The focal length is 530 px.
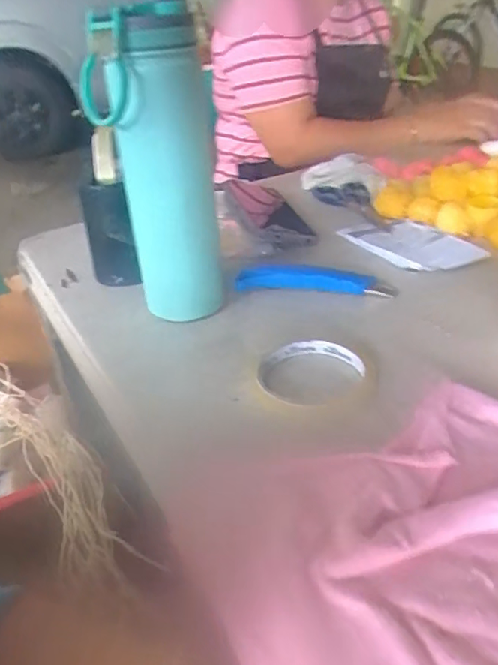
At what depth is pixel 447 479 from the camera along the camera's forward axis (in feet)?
0.956

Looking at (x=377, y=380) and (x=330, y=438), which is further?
(x=377, y=380)

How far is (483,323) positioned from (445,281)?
0.071 m

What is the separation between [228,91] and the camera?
116.6 cm

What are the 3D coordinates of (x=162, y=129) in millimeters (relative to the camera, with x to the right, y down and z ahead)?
(-73, -172, 444)

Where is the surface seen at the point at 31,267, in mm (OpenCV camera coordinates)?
(-258, -77, 622)

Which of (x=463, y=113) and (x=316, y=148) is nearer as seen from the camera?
(x=463, y=113)

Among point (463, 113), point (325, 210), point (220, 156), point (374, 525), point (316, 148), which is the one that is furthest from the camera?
point (220, 156)

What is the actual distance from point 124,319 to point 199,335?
0.086m

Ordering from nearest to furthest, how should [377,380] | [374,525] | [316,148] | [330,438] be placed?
[374,525] < [330,438] < [377,380] < [316,148]

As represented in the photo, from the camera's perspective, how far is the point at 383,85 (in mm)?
1130

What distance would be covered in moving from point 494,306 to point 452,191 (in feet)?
0.616

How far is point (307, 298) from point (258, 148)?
715 millimetres

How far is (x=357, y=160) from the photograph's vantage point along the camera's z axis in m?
0.729

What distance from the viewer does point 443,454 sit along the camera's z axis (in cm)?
30.4

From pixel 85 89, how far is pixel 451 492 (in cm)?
38.5

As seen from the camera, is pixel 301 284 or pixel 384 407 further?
pixel 301 284

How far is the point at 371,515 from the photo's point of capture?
0.275 m

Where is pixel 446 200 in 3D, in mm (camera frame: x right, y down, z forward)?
(222, -148, 589)

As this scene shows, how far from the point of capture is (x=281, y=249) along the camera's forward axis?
58.1 cm

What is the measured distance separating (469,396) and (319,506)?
0.135 metres

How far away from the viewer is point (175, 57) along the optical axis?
1.233ft

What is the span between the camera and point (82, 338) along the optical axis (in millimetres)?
482
